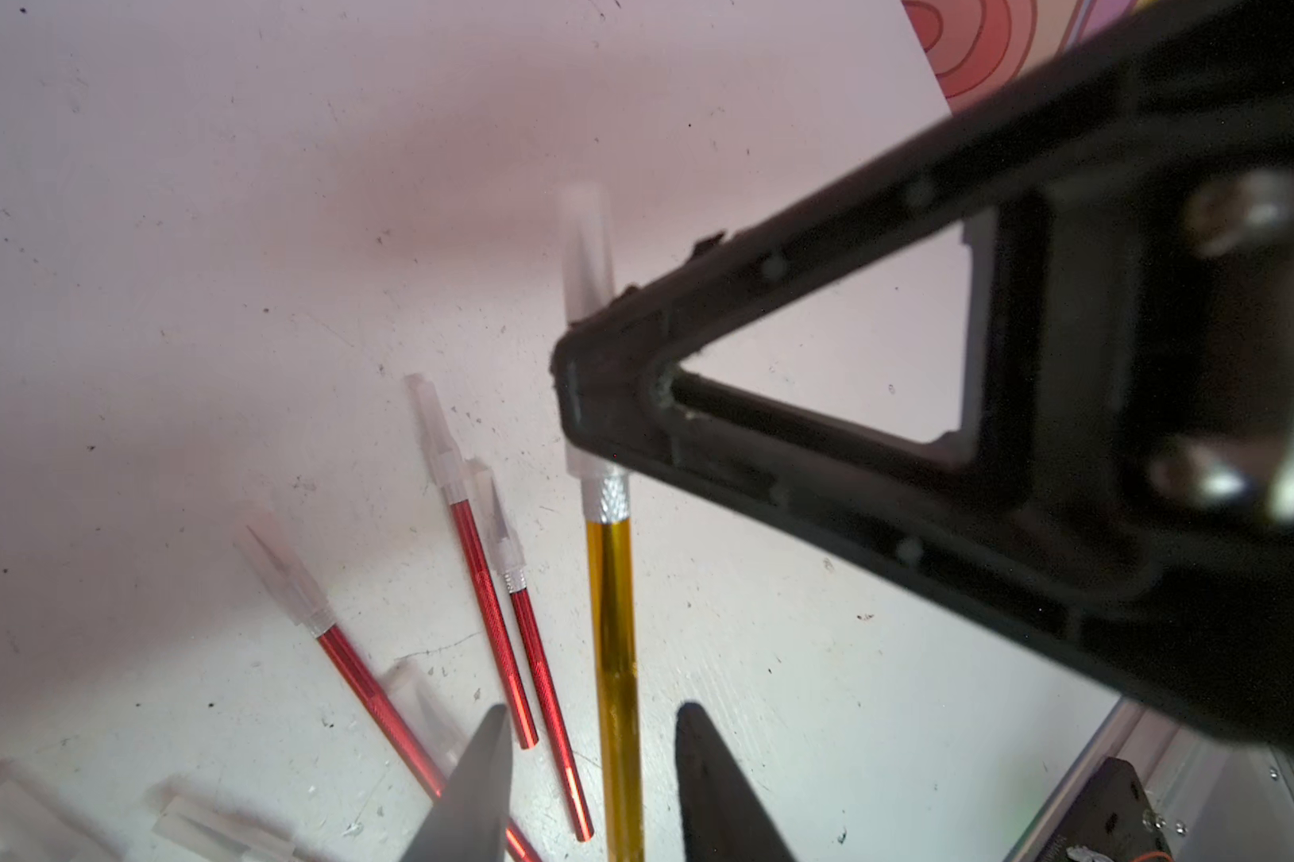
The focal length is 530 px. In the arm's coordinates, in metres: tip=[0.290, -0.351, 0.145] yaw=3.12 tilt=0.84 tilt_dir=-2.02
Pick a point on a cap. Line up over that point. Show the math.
Cap: pixel (233, 844)
Where the gripper would land: (456, 662)
Gap right in the image ≈ -0.066 m
Gap up in the image ≈ -0.047 m
Image right, in the arm's axes = (cos(yaw), sin(yaw)) = (cos(3.12), sin(3.12)) = (-1.000, 0.022)
Image up, in the arm's axes = (-sin(yaw), cos(yaw)) = (-0.022, -1.000)
Move = gap right · image right + gap up · image up = -0.066 · (-1.000, 0.022) + (-0.047) · (-0.022, -1.000) = (0.067, 0.046) m
New position = tip + move = (0.290, -0.351) + (0.067, 0.046) = (0.357, -0.305) m
Distance to move = √(0.067² + 0.046²) = 0.081 m
Already lined up (within 0.02 m)? 0.081 ≥ 0.02, so no
